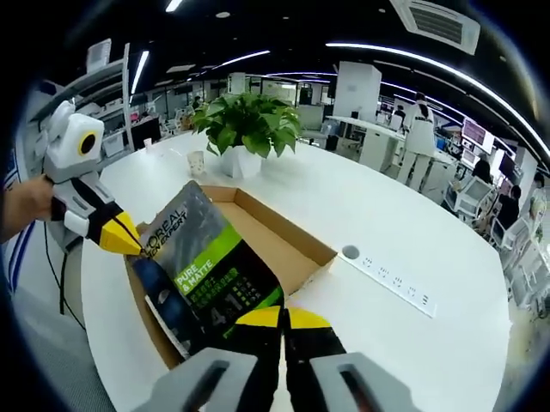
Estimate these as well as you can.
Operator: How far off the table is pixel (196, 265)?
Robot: approx. 167 millimeters
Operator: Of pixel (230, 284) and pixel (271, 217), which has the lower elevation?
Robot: pixel (271, 217)
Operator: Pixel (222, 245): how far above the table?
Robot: approx. 179 millimeters
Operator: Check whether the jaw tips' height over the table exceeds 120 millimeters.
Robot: yep
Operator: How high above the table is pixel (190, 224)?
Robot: approx. 187 millimeters
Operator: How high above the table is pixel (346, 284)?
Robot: approx. 0 millimeters
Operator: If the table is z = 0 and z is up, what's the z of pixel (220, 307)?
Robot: approx. 152 millimeters
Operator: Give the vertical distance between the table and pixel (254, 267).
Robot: approx. 172 millimeters
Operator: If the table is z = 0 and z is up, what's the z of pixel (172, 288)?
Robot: approx. 151 millimeters
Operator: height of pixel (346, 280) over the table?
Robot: approx. 0 millimeters
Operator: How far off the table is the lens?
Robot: approx. 288 millimeters
